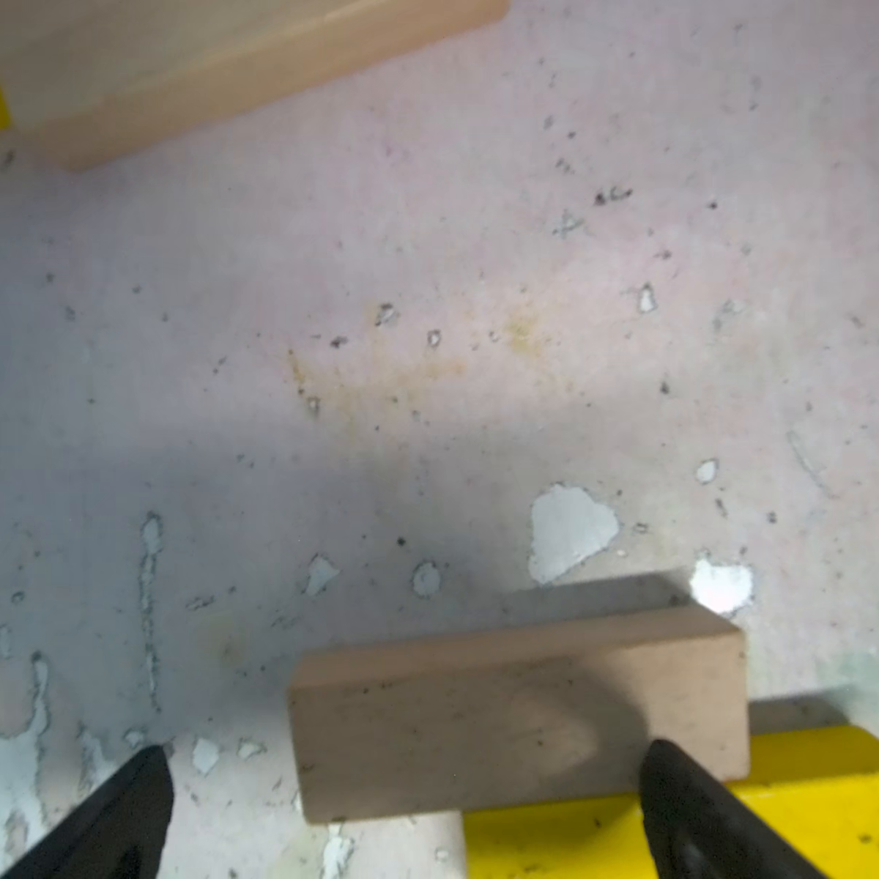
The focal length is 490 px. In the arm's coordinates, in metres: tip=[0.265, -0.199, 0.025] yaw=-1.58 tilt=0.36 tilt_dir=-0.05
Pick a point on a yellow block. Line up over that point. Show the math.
Yellow block: pixel (821, 785)
Where the gripper would land: (404, 742)
Gap right in the picture ≈ 0.083 m
Gap up in the picture ≈ -0.008 m
Picture right, in the arm's axes = (cos(yaw), sin(yaw)) = (cos(-1.58), sin(-1.58)) = (-0.009, -1.000)
Picture up, in the arm's axes = (-sin(yaw), cos(yaw)) = (1.000, -0.009)
Move = gap right × picture right + gap up × picture up = 0.083 × (-0.009, -1.000) + (-0.008) × (1.000, -0.009) = (-0.009, -0.083) m
New position = tip + move = (0.265, -0.199) + (-0.009, -0.083) = (0.256, -0.282) m
Length of the move = √((-0.009)² + (-0.083)²) = 0.083 m
Already lined up (within 0.02 m)? 0.083 ≥ 0.02, so no
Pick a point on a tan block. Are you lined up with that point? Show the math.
Tan block: pixel (510, 708)
Where the gripper would land: (404, 742)
Gap right in the picture ≈ 0.021 m
Gap up in the picture ≈ 0.006 m
Picture right, in the arm's axes = (cos(yaw), sin(yaw)) = (cos(-1.58), sin(-1.58)) = (-0.009, -1.000)
Picture up, in the arm's axes = (-sin(yaw), cos(yaw)) = (1.000, -0.009)
Move = gap right × picture right + gap up × picture up = 0.021 × (-0.009, -1.000) + 0.006 × (1.000, -0.009) = (0.006, -0.021) m
New position = tip + move = (0.265, -0.199) + (0.006, -0.021) = (0.271, -0.220) m
Length of the move = √(0.006² + (-0.021)²) = 0.022 m
Lined up (within 0.02 m)? 0.022 ≥ 0.02, so no
